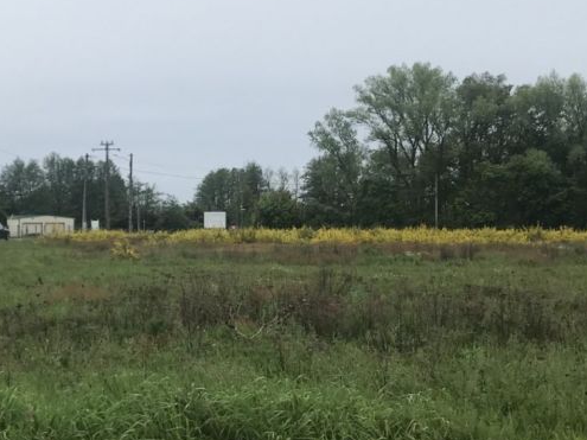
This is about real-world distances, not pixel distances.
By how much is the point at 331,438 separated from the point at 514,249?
25538 mm

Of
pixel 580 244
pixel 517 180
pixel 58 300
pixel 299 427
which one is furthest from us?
pixel 517 180

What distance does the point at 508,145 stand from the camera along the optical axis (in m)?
75.6

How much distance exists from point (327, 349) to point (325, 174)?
232ft

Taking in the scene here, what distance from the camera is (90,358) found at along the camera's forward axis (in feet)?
23.8

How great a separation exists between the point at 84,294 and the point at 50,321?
2838 mm

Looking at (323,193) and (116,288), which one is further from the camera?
(323,193)

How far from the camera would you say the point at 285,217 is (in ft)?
228

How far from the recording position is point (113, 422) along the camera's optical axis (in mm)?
4690

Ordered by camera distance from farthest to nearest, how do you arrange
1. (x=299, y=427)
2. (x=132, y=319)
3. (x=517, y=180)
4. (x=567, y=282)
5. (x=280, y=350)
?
1. (x=517, y=180)
2. (x=567, y=282)
3. (x=132, y=319)
4. (x=280, y=350)
5. (x=299, y=427)

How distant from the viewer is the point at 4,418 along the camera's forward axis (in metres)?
4.75

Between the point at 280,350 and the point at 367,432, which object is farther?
the point at 280,350

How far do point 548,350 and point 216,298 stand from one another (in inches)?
198

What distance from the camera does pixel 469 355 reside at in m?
7.65

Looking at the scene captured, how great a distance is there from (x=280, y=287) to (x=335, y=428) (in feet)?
26.4

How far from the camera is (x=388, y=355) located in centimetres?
765

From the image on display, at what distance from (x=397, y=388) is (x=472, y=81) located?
3011 inches

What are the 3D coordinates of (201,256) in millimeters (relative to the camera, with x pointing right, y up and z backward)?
(-3574, -1412, -27297)

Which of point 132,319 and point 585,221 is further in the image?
point 585,221

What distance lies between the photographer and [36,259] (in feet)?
79.9

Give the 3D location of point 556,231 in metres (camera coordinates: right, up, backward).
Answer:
(13.54, -0.63, -39.18)

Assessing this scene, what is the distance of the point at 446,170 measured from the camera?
76848 mm

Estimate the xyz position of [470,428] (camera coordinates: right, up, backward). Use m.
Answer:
(1.19, -1.42, -5.06)
